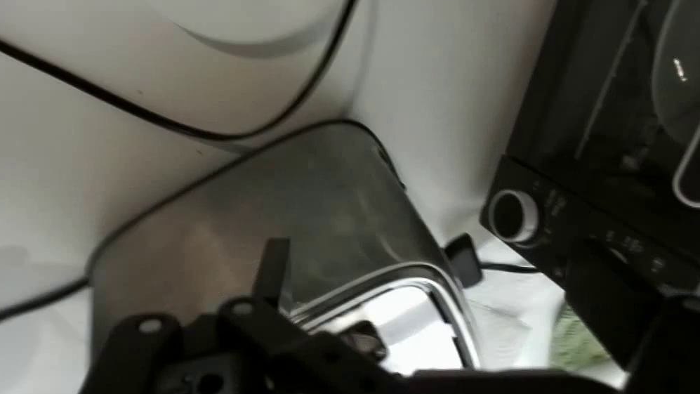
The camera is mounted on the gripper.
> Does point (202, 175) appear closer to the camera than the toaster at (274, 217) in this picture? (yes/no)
No.
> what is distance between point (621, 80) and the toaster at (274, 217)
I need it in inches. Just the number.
11.9
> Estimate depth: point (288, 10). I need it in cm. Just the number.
36.7
